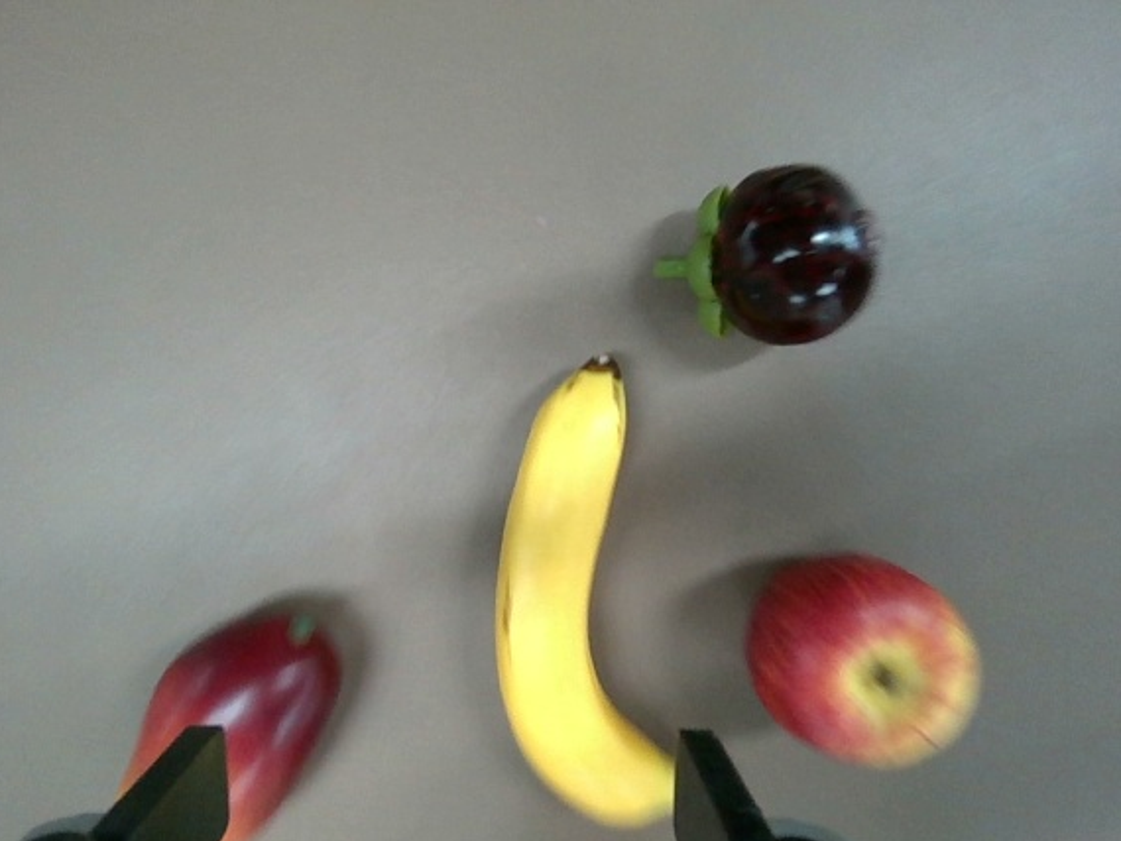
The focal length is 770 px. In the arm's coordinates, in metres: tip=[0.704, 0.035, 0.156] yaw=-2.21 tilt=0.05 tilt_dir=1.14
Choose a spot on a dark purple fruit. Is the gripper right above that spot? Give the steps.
Dark purple fruit: at (791, 250)
Spot straight below the gripper: (493, 590)
Offset right in the picture ≈ 0.104 m
Offset up in the picture ≈ 0.127 m
Picture right, in the arm's axes = (cos(yaw), sin(yaw)) = (cos(-2.21), sin(-2.21)) = (-0.597, -0.803)
Picture up, in the arm's axes = (-sin(yaw), cos(yaw)) = (0.803, -0.597)
Move = offset right × picture right + offset up × picture up = 0.104 × (-0.597, -0.803) + 0.127 × (0.803, -0.597) = (0.040, -0.159) m
New position = tip + move = (0.704, 0.035) + (0.040, -0.159) = (0.744, -0.124) m
Length of the move = √(0.040² + (-0.159)²) = 0.164 m
Lined up (within 0.02 m)? 0.164 ≥ 0.02, so no
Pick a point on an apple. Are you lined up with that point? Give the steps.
Apple: at (860, 655)
Spot straight below the gripper: (493, 590)
Offset right in the picture ≈ 0.127 m
Offset up in the picture ≈ -0.008 m
Picture right, in the arm's axes = (cos(yaw), sin(yaw)) = (cos(-2.21), sin(-2.21)) = (-0.597, -0.803)
Picture up, in the arm's axes = (-sin(yaw), cos(yaw)) = (0.803, -0.597)
Move = offset right × picture right + offset up × picture up = 0.127 × (-0.597, -0.803) + (-0.008) × (0.803, -0.597) = (-0.082, -0.097) m
New position = tip + move = (0.704, 0.035) + (-0.082, -0.097) = (0.622, -0.062) m
Length of the move = √((-0.082)² + (-0.097)²) = 0.127 m
Lined up (within 0.02 m)? 0.127 ≥ 0.02, so no
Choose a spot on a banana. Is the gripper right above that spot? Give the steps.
Banana: at (563, 592)
Spot straight below the gripper: (493, 590)
Offset right in the picture ≈ 0.028 m
Offset up in the picture ≈ 0.009 m
Picture right, in the arm's axes = (cos(yaw), sin(yaw)) = (cos(-2.21), sin(-2.21)) = (-0.597, -0.803)
Picture up, in the arm's axes = (-sin(yaw), cos(yaw)) = (0.803, -0.597)
Move = offset right × picture right + offset up × picture up = 0.028 × (-0.597, -0.803) + 0.009 × (0.803, -0.597) = (-0.009, -0.028) m
New position = tip + move = (0.704, 0.035) + (-0.009, -0.028) = (0.695, 0.007) m
Length of the move = √((-0.009)² + (-0.028)²) = 0.029 m
Lined up (within 0.02 m)? 0.029 ≥ 0.02, so no
